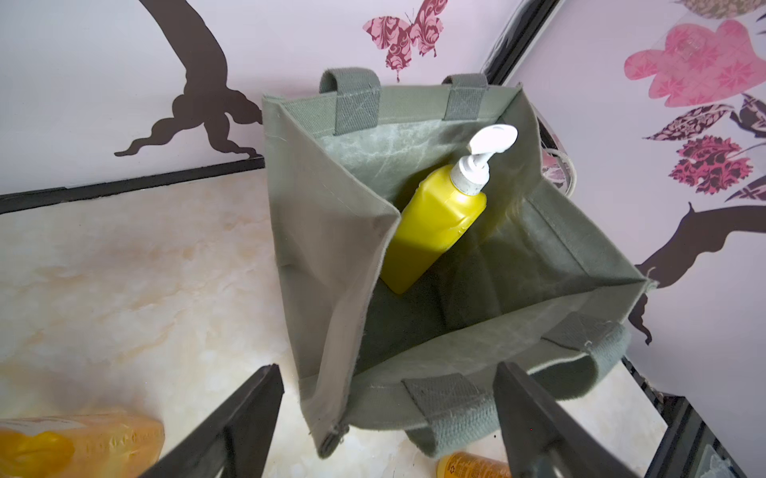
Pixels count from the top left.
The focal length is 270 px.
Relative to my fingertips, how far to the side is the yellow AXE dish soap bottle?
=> Right by 0.064 m.
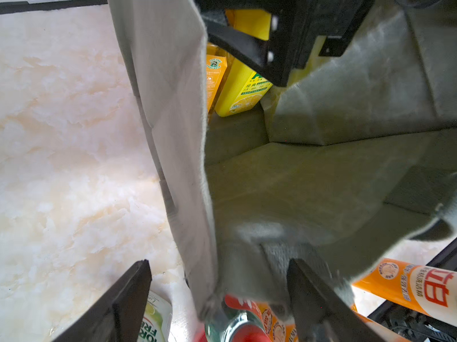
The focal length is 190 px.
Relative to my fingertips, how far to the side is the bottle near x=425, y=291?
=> Right by 0.245 m.
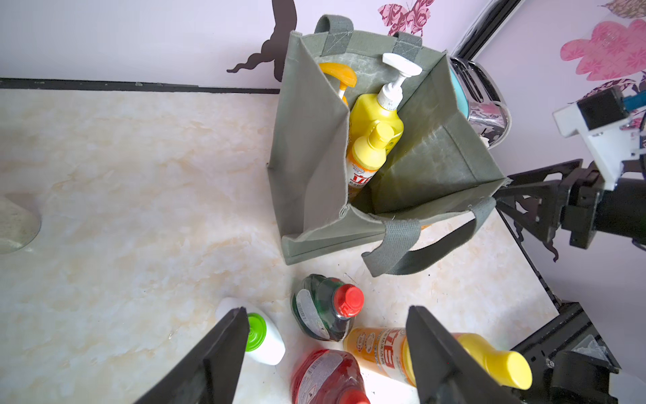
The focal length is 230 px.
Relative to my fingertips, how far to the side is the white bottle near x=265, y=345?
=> Left by 0.059 m.
